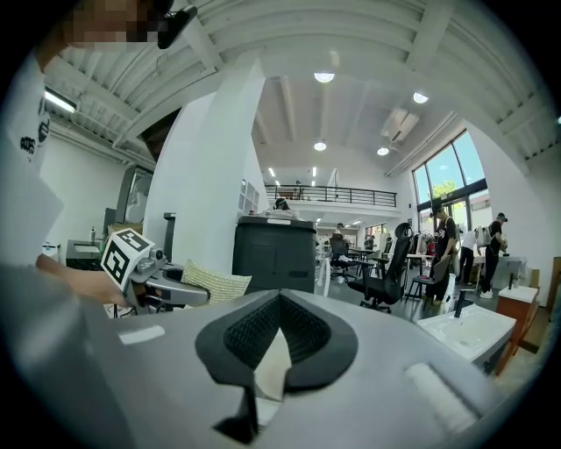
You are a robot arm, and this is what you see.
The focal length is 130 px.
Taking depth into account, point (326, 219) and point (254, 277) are six hundred seventeen centimetres apart.
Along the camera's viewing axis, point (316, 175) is six hundred ten centimetres out.
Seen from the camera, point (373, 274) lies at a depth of three hundred forty-four centimetres.
